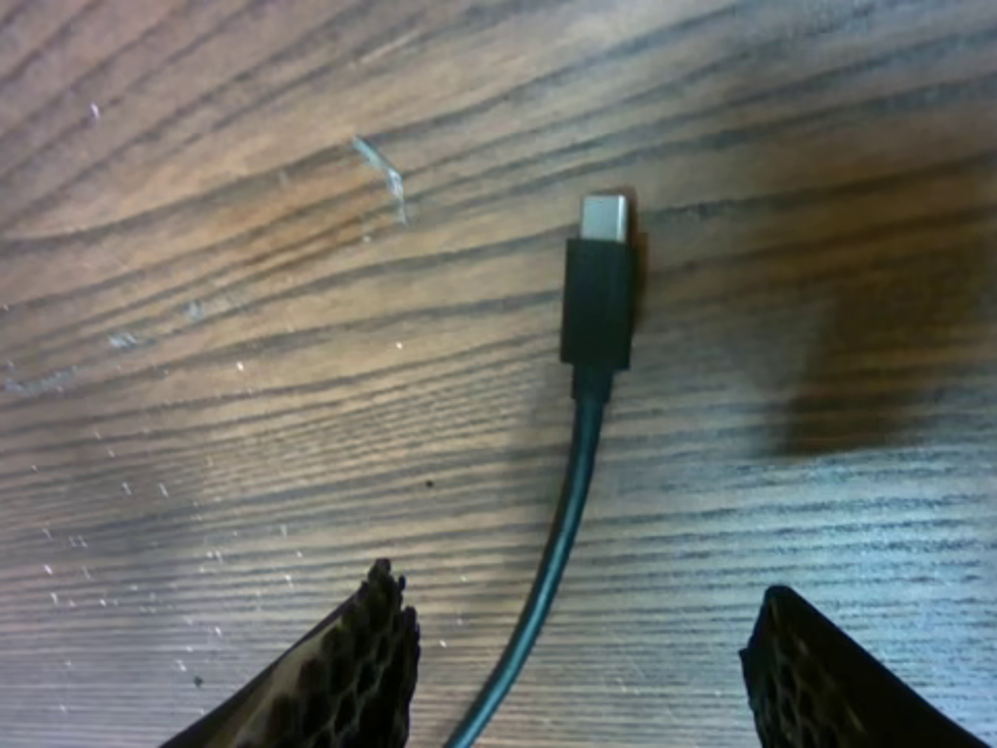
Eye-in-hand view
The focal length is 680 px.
**Question:** How long is the connector at <599, 252> please?
**Answer:** 32 mm

**Question:** width of the connector at <599, 252>?
**Answer:** 11 mm

